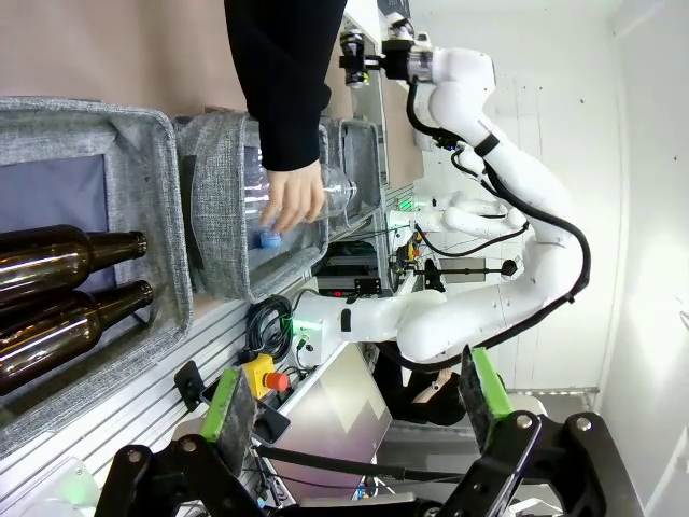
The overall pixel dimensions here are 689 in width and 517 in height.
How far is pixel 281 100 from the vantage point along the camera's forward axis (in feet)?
1.20

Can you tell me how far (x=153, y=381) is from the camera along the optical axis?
56.2 cm

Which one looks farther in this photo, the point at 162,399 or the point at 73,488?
the point at 162,399

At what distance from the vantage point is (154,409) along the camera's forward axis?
1.824 feet

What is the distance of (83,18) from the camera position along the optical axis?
27.1 centimetres

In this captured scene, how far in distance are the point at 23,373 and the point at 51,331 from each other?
1.66 inches

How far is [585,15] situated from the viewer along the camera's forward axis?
2367mm

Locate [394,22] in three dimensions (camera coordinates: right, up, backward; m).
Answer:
(0.105, 0.517, -0.716)

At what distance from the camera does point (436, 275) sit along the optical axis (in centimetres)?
271.9

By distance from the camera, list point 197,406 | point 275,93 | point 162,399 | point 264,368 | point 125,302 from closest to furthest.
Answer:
1. point 125,302
2. point 275,93
3. point 162,399
4. point 197,406
5. point 264,368

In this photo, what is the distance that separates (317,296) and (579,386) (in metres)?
3.80

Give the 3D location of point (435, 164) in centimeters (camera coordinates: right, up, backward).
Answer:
(78.4, 87.4, -325.7)

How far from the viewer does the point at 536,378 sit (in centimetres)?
365.1

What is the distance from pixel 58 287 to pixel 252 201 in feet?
1.04

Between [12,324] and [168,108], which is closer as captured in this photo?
[12,324]

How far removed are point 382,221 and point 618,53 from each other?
8.764 ft

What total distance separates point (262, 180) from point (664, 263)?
3.11 metres

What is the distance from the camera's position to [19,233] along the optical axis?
22.6 cm

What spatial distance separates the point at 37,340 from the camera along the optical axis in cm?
22.1

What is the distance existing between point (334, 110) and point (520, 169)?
480 millimetres

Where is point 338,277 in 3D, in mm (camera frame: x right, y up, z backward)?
(-46, -86, -2663)

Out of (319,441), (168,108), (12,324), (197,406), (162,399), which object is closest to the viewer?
(12,324)

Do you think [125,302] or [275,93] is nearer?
[125,302]
